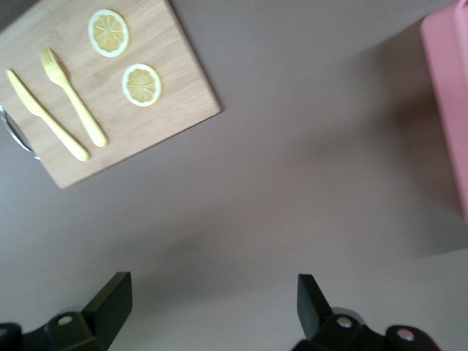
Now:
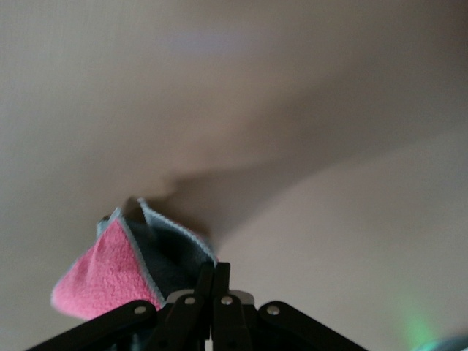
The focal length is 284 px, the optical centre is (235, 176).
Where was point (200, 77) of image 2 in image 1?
[281, 166]
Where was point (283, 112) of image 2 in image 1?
[313, 184]
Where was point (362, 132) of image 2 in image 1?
[349, 199]
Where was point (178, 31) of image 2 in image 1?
[276, 149]
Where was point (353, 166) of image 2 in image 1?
[345, 215]
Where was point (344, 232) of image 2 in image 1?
[340, 253]
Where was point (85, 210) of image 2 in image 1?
[212, 215]
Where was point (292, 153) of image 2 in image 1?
[316, 204]
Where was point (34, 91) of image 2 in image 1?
[215, 161]
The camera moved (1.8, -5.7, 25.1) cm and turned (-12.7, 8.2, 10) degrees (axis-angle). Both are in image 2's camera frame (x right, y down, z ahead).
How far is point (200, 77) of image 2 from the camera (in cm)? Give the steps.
In image 1: (281, 166)
Lens distortion: small
Corrected for the turn = (281, 166) rotated by (12.7, -8.2, -10) degrees = (233, 98)
Disparity in x = 233 − 200 = 33 px
Pixels from centre = 233 − 235 = -2 px
Depth = (focal length × move right − pixels from centre × move ahead) / disparity = (284 × 1.8 − (-2) × 25.1) / 33 = (511.2 − (-50.2)) / 33 = 561.4 / 33 = 17.0 cm
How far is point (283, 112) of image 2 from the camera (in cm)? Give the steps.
In image 1: (313, 184)
Lens distortion: small
Corrected for the turn = (313, 184) rotated by (12.7, -8.2, -10) degrees = (267, 111)
Disparity in x = 267 − 283 = -16 px
Pixels from centre = 267 − 235 = 32 px
Depth = (focal length × move right − pixels from centre × move ahead) / disparity = (284 × 1.8 − 32 × 25.1) / (-16) = (511.2 − 803.2) / (-16) = -292 / (-16) = 18.2 cm
